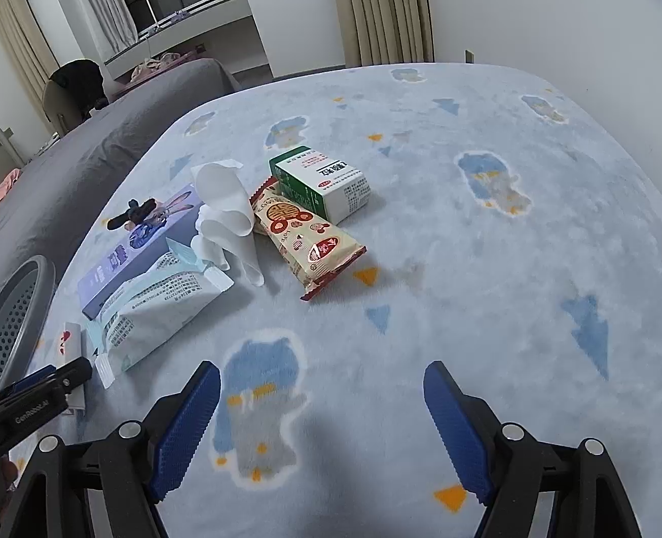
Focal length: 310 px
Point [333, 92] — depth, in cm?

40.3

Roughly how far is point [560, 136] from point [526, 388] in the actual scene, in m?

0.298

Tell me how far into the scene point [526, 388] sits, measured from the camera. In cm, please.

12.8

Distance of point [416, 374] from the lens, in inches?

5.8

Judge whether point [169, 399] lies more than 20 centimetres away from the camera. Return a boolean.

False

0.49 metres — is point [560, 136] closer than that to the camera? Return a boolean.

True

